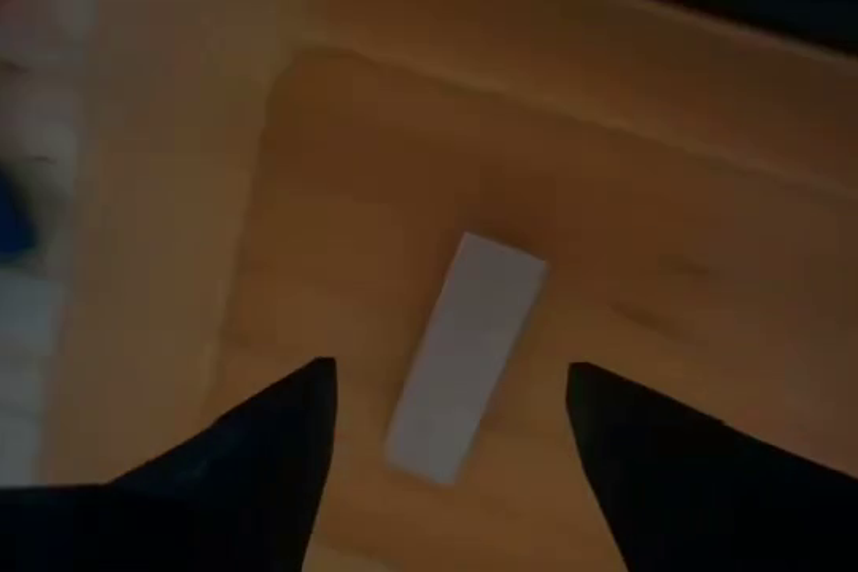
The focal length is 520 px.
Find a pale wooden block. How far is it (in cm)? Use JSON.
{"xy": [496, 275], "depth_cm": 14.8}
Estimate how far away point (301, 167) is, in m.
0.162
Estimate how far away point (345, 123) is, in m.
0.158
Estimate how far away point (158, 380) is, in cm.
18.3
